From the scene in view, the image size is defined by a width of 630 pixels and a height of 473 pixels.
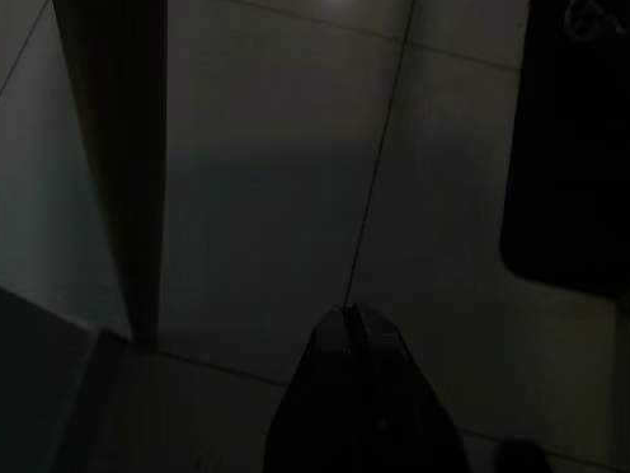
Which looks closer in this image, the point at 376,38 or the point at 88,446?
the point at 88,446

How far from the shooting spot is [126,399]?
0.592 meters

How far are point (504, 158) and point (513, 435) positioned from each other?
1.319 ft

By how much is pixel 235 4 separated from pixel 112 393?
0.631 meters

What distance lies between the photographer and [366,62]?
825 millimetres

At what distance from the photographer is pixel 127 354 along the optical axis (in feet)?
2.003

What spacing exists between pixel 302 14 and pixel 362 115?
8.22 inches

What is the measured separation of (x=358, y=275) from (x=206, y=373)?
0.237m

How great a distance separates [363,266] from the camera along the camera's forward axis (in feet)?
2.288

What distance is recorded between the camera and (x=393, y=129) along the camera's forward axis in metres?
0.786

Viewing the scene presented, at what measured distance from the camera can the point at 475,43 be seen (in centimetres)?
85.0

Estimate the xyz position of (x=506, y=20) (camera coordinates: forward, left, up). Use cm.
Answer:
(87.0, -32.2, 36.2)

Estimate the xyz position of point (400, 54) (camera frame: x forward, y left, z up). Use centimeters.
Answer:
(83.5, -13.8, 29.3)

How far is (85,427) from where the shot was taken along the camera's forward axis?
546 mm

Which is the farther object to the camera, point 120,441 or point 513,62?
point 513,62

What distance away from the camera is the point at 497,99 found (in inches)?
32.14

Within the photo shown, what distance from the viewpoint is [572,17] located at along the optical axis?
0.830 m

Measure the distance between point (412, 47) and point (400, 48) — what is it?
1.9 centimetres

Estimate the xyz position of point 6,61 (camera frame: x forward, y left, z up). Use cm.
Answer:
(78.2, 47.2, 26.8)

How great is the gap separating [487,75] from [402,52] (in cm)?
14.2
